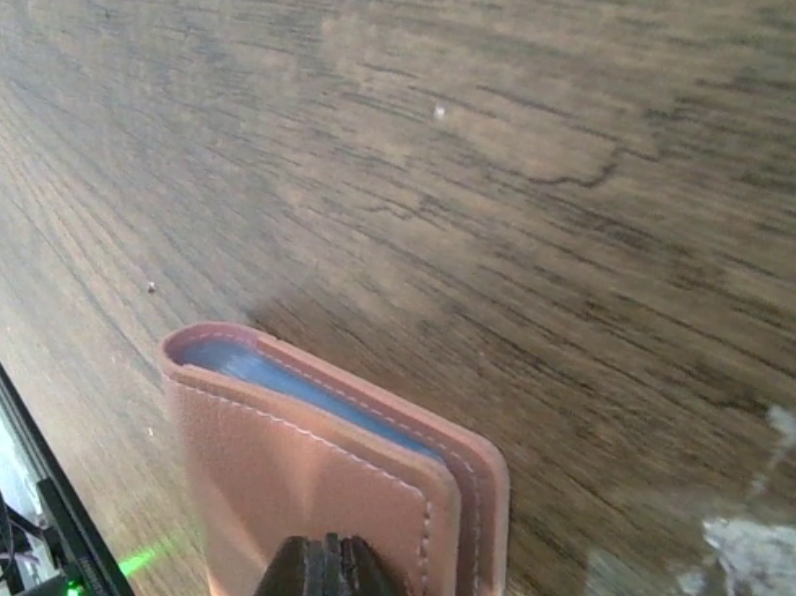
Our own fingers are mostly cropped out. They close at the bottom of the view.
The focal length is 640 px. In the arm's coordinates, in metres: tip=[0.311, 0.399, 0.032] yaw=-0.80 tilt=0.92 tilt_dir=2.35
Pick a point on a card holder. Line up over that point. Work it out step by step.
Card holder: pixel (296, 449)
Going straight down, the gripper lands at: (336, 566)
Gap right in the image ≈ -0.012 m
Gap up in the image ≈ 0.015 m
Image right, in the arm's axes = (cos(yaw), sin(yaw)) = (cos(-0.80), sin(-0.80)) = (0.697, -0.717)
Image up, in the arm's axes = (-sin(yaw), cos(yaw)) = (0.717, 0.697)
Move = gap right × image right + gap up × image up = -0.012 × (0.697, -0.717) + 0.015 × (0.717, 0.697) = (0.002, 0.019) m
Target = tip + move = (0.311, 0.399) + (0.002, 0.019) = (0.313, 0.418) m
Distance to move = √(0.002² + 0.019²) = 0.019 m
Lined up to begin with (within 0.02 m)? 0.019 < 0.02, so yes
